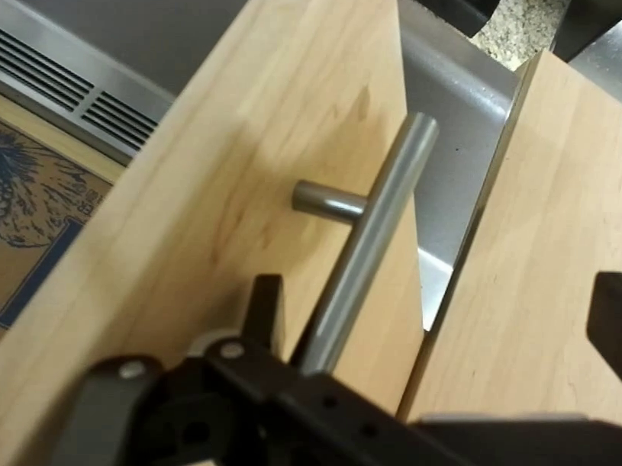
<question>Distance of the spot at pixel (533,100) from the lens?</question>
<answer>Somewhere near 23.7 inches.</answer>
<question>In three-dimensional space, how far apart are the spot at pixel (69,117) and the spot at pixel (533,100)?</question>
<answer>~18.1 inches</answer>
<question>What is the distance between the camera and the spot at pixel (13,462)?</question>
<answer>About 3.9 inches from the camera.</answer>
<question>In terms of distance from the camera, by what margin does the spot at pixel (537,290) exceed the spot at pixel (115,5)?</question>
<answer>Around 4.1 inches, I think.</answer>
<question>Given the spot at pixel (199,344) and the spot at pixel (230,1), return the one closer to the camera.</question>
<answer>The spot at pixel (199,344) is nearer.</answer>
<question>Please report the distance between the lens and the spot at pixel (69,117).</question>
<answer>About 16.9 inches.</answer>
